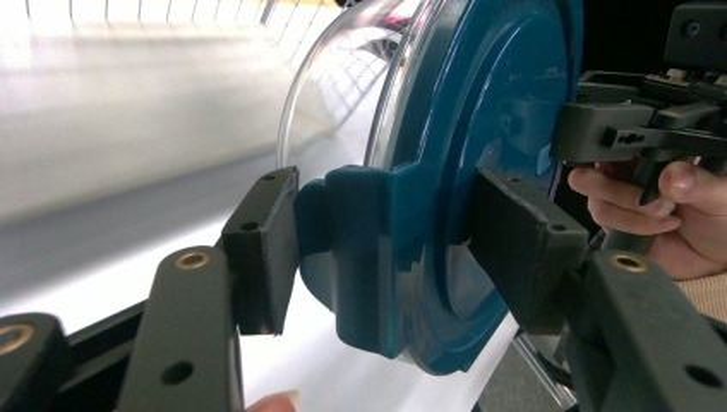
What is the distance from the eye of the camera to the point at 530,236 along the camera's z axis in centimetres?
8.3

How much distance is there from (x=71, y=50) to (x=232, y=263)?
0.305m

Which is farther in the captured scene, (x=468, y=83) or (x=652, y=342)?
(x=468, y=83)

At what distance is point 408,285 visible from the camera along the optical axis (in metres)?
0.098

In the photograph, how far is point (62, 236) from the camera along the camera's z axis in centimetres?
22.8

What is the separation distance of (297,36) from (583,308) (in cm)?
46.5

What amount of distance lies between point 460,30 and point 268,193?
61 mm

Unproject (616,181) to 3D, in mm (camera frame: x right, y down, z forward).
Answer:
(155, -15, 227)

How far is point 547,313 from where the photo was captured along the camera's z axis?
0.273ft

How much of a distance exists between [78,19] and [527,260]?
375 mm

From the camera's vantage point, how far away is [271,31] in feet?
1.412

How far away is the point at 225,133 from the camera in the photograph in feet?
1.038

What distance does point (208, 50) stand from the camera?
0.355 metres

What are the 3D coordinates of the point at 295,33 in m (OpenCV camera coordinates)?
(-0.084, -0.213, 0.458)

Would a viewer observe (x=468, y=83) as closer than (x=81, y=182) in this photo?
Yes

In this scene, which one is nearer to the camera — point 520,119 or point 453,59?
point 453,59

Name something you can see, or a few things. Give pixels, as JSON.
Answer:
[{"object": "round clear container", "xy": [343, 95]}]

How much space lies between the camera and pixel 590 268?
0.072 metres
